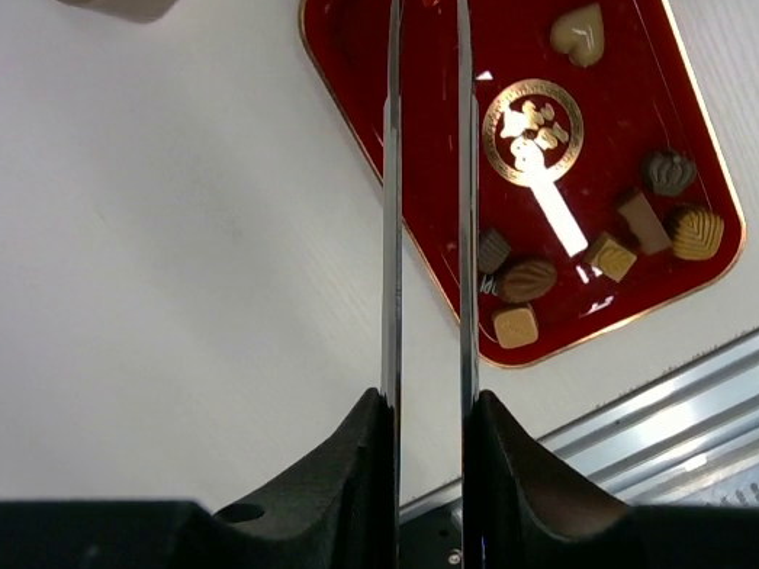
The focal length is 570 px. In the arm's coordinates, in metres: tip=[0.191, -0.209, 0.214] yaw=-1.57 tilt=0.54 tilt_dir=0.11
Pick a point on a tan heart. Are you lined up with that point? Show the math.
Tan heart: at (578, 35)
Spot straight below the gripper: (453, 252)
Error right in the image: about 0.061 m
Error up in the image: about 0.114 m
Image right, in the arm's axes = (cos(yaw), sin(yaw)) = (cos(-1.57), sin(-1.57)) = (0.001, -1.000)
Image up, in the arm's axes = (-sin(yaw), cos(yaw)) = (1.000, 0.001)
Move = error right * image right + error up * image up = 0.061 * (0.001, -1.000) + 0.114 * (1.000, 0.001) = (0.114, -0.061) m
Goal = tip + move = (0.191, -0.209) + (0.114, -0.061) = (0.305, -0.270) m
Length of the move = sqrt(0.114^2 + (-0.061)^2) = 0.129 m
Lined up (within 0.02 m)? 0.129 >= 0.02, so no
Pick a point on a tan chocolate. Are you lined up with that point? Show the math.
Tan chocolate: at (607, 253)
Spot straight below the gripper: (453, 252)
Error right in the image: about 0.086 m
Error up in the image: about 0.004 m
Image right, in the arm's axes = (cos(yaw), sin(yaw)) = (cos(-1.57), sin(-1.57)) = (0.001, -1.000)
Image up, in the arm's axes = (-sin(yaw), cos(yaw)) = (1.000, 0.001)
Move = error right * image right + error up * image up = 0.086 * (0.001, -1.000) + 0.004 * (1.000, 0.001) = (0.004, -0.086) m
Goal = tip + move = (0.191, -0.209) + (0.004, -0.086) = (0.195, -0.295) m
Length of the move = sqrt(0.004^2 + (-0.086)^2) = 0.086 m
Lined up (within 0.02 m)? 0.086 >= 0.02, so no
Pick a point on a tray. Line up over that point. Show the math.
Tray: at (633, 106)
Spot straight below the gripper: (453, 252)
Error right in the image: about 0.095 m
Error up in the image: about 0.082 m
Image right, in the arm's axes = (cos(yaw), sin(yaw)) = (cos(-1.57), sin(-1.57)) = (0.001, -1.000)
Image up, in the arm's axes = (-sin(yaw), cos(yaw)) = (1.000, 0.001)
Move = error right * image right + error up * image up = 0.095 * (0.001, -1.000) + 0.082 * (1.000, 0.001) = (0.082, -0.095) m
Goal = tip + move = (0.191, -0.209) + (0.082, -0.095) = (0.273, -0.304) m
Length of the move = sqrt(0.082^2 + (-0.095)^2) = 0.125 m
Lined up already (within 0.02 m)? 0.125 >= 0.02, so no
